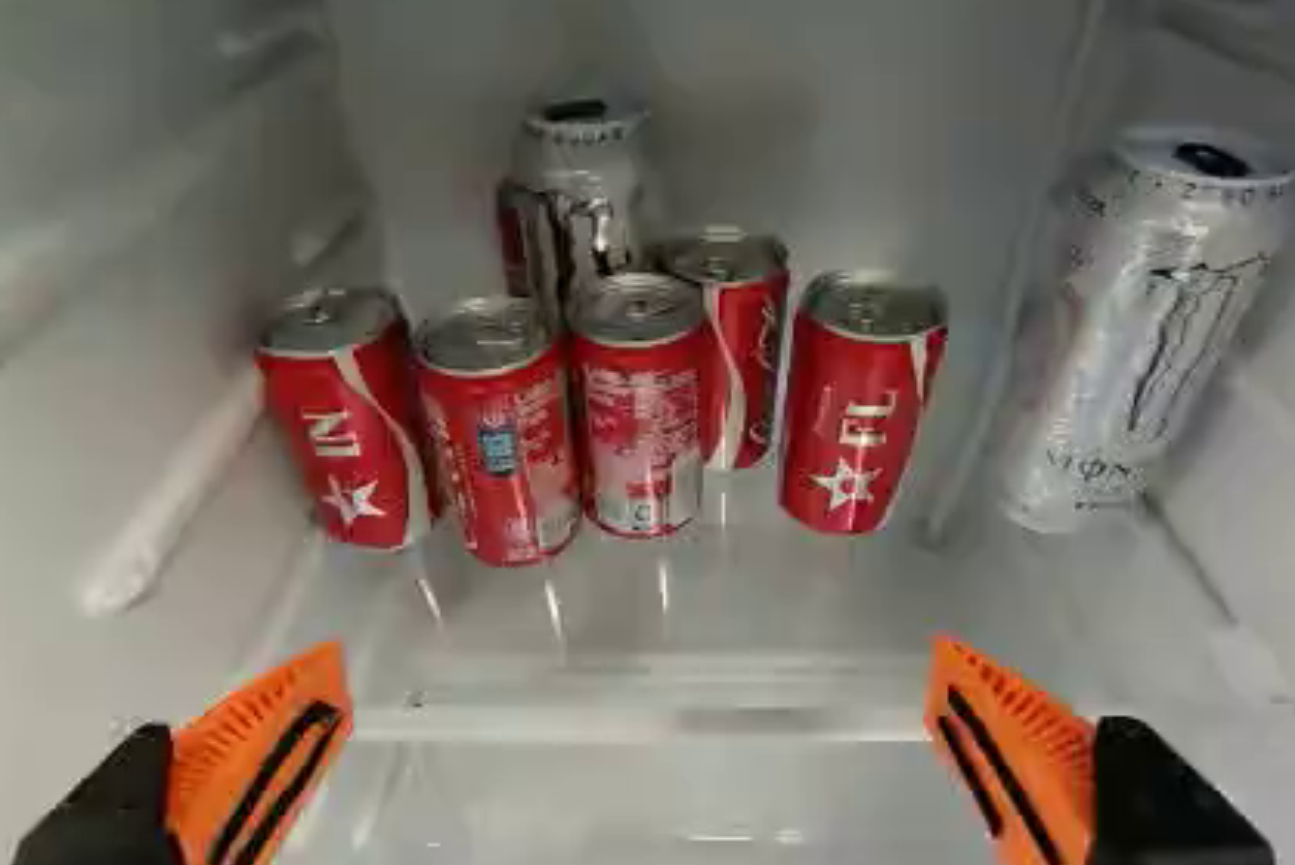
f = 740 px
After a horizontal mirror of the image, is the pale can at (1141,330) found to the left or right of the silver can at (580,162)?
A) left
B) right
A)
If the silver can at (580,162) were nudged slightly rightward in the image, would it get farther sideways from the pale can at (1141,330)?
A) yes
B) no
B)
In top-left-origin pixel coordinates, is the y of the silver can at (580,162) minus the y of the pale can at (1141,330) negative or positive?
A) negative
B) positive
A)
